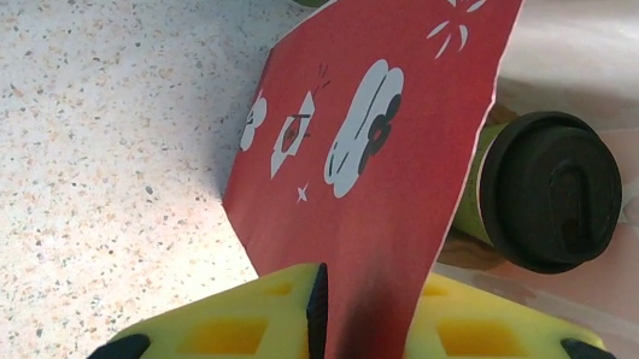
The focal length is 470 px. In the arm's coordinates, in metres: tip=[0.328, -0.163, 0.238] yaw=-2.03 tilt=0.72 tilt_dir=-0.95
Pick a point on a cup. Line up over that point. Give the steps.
Cup: at (541, 196)
Where the gripper would land: (353, 287)
Error right in the picture ≈ 0.143 m
Error up in the picture ≈ 0.013 m
Picture right, in the arm's axes = (cos(yaw), sin(yaw)) = (cos(-2.03), sin(-2.03)) = (-0.443, -0.896)
Picture up, in the arm's axes = (-sin(yaw), cos(yaw)) = (0.896, -0.443)
Move = error right × picture right + error up × picture up = 0.143 × (-0.443, -0.896) + 0.013 × (0.896, -0.443) = (-0.052, -0.134) m
Target = tip + move = (0.328, -0.163) + (-0.052, -0.134) = (0.276, -0.297) m
Distance to move = √((-0.052)² + (-0.134)²) = 0.144 m
Lined up before the move (within 0.02 m)? 0.144 ≥ 0.02, so no
